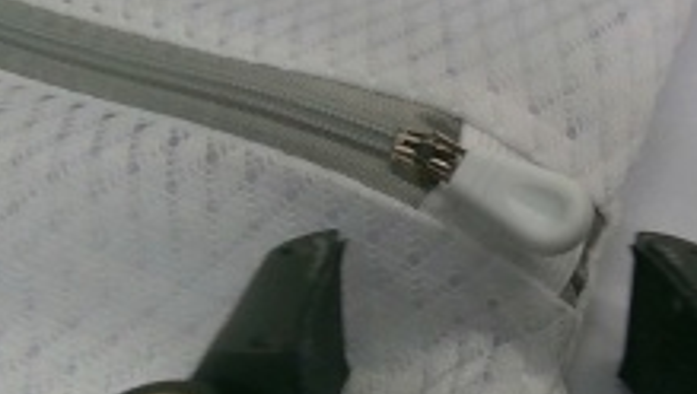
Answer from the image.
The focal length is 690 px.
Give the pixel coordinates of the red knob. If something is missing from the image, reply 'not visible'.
not visible
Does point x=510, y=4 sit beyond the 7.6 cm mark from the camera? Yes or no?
Yes
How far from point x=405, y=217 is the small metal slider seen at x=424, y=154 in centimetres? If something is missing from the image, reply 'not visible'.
1.0 cm
